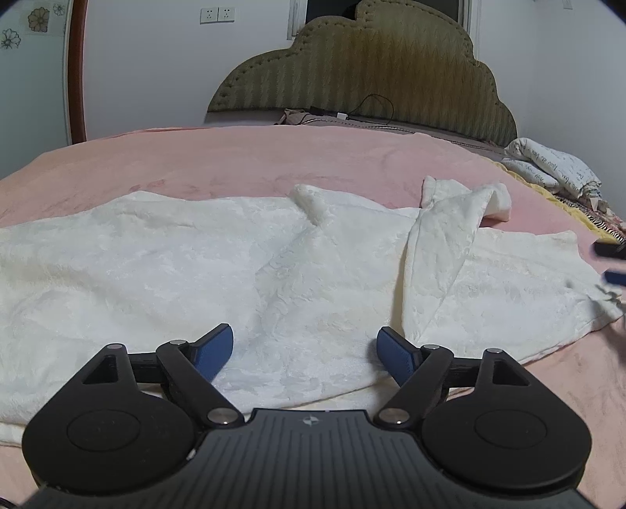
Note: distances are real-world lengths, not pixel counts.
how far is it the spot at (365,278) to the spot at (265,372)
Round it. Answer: Roughly 8 centimeters
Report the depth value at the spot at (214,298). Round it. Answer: Roughly 17 centimeters
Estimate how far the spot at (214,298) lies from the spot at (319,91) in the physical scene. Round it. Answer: Roughly 147 centimeters
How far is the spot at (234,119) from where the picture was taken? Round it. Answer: Roughly 133 centimeters
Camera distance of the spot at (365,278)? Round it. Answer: Roughly 17 centimeters
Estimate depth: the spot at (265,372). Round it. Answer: Roughly 13 centimeters
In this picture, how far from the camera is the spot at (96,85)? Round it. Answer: Roughly 100 centimeters
